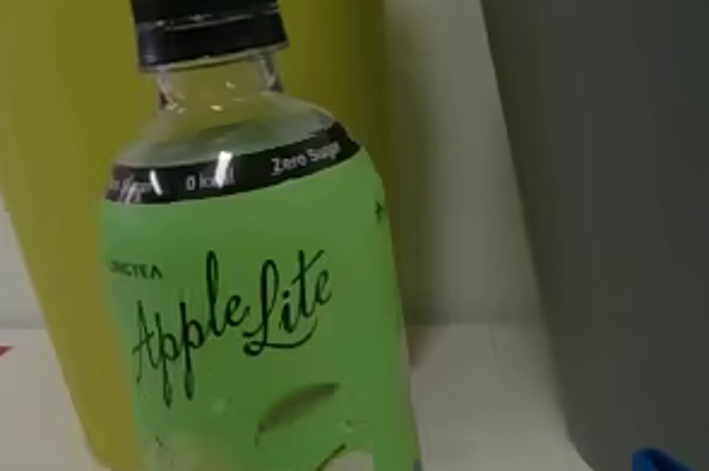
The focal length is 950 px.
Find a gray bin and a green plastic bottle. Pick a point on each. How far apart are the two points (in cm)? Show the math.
Gray bin: pixel (698, 164), depth ≈ 27.4 cm
Green plastic bottle: pixel (282, 450), depth ≈ 18.6 cm
Offset in the image plane ≈ 13.6 cm
Depth offset = 27.4 - 18.6 = 8.8 cm
Straight-line distance = sqrt(offset in the image plane^2 + depth offset^2) = sqrt(13.6^2 + 8.8^2) = 16.2 cm
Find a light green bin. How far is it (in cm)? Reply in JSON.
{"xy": [37, 140], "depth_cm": 35.7}
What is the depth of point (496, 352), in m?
0.478
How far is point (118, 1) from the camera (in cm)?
32.3
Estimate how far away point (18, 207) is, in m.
0.387
